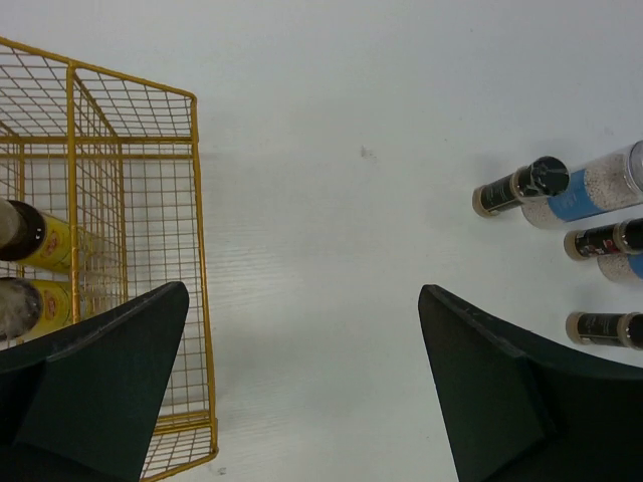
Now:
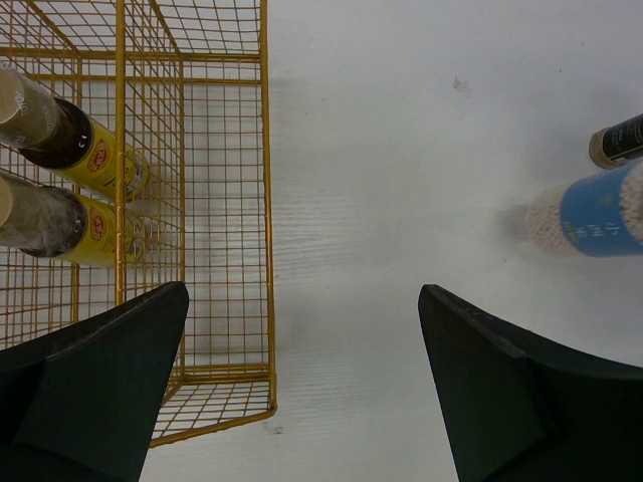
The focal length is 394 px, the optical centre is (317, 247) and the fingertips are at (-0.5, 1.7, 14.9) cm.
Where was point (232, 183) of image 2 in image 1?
[170, 249]
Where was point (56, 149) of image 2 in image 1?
[15, 243]
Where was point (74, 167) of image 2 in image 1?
[30, 256]
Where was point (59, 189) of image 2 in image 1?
[17, 279]
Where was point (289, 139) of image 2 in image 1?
[221, 204]
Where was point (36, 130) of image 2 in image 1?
[1, 236]
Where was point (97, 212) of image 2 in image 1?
[50, 294]
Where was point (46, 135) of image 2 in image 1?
[9, 238]
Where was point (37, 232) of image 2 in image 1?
[3, 324]
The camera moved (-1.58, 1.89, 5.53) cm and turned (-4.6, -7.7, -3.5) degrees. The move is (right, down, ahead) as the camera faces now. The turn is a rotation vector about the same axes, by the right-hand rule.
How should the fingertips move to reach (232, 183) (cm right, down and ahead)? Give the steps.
Same point in image 1: (170, 249)
Lens distortion: small
Without the rotation = (170, 249) rotated by (4.6, 7.7, 3.5) degrees = (228, 211)
Disparity in y = 211 - 183 = 28 px
Pixels from centre = 211 - 247 = -36 px
Depth = (focal length * move down - pixels from centre * move ahead) / disparity = (394 * 1.89 - (-36) * 5.53) / 28 = (744.66 - (-199.08)) / 28 = 943.74 / 28 = 33.7 cm
Right of the camera = (x - centre x) * depth / focal length = (232 - 317) * 33.7 / 394 = -7.3 cm
Down from the camera = (y - centre y) * depth / focal length = (183 - 247) * 33.7 / 394 = -5.5 cm
Offset = (right, down, depth) - fingertips = (-7.3, -5.5, 33.7) - (-0.5, 1.7, 14.9) = (-6.8, -7.2, 18.8) cm
Between the fingers? no
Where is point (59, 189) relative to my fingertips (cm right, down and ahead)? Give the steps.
Same point in image 1: (17, 279)
Lens distortion: small
Without the rotation = (17, 279) rotated by (4.6, 7.7, 3.5) degrees = (93, 231)
Disparity in y = 231 - 189 = 42 px
Pixels from centre = 231 - 247 = -16 px
Depth = (focal length * move down - pixels from centre * move ahead) / disparity = (394 * 1.89 - (-16) * 5.53) / 42 = (744.66 - (-88.48)) / 42 = 833.14 / 42 = 19.8 cm
Right of the camera ≈ -13.1 cm
Down from the camera ≈ -3.0 cm
Offset = (right, down, depth) - fingertips = (-13.1, -3.0, 19.8) - (-0.5, 1.7, 14.9) = (-12.6, -4.7, 4.9) cm
Between the fingers? no
